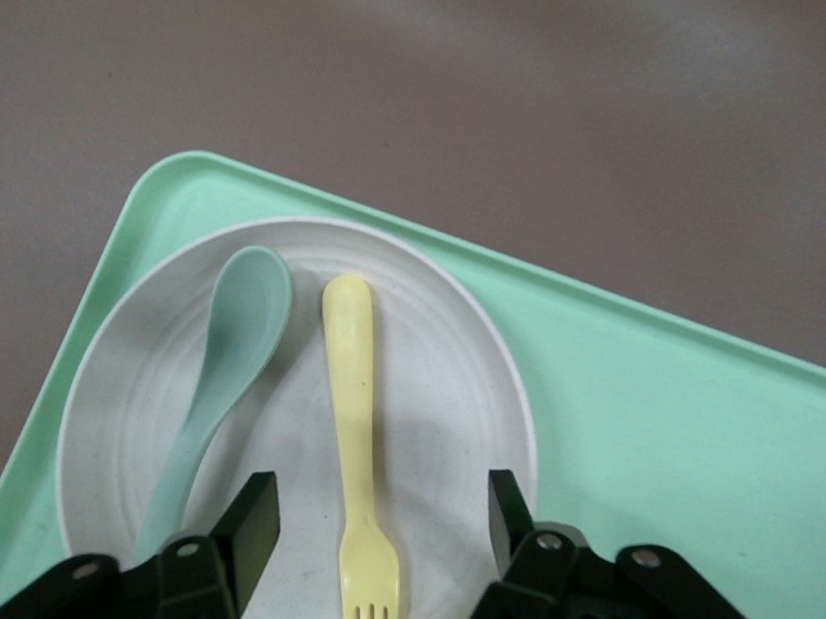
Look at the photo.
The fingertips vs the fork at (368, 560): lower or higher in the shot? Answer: higher
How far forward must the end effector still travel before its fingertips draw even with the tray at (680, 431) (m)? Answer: 0.034 meters
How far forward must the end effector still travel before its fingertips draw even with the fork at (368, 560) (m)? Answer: 0.028 meters
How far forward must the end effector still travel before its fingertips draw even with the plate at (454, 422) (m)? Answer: 0.044 meters
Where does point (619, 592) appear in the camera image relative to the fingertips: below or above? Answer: below
